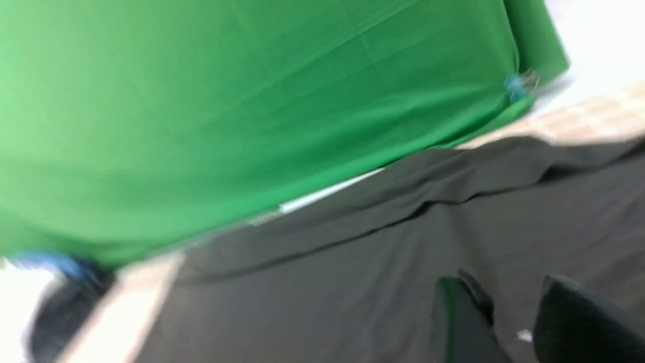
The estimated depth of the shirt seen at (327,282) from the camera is 49.5 cm.
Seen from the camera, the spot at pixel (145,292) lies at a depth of 67.3 cm.
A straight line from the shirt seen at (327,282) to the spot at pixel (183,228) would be 35.9 cm long.
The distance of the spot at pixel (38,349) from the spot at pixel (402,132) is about 60.8 cm.
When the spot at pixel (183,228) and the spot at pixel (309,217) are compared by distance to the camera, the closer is the spot at pixel (309,217).
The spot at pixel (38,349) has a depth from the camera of 65.9 cm.
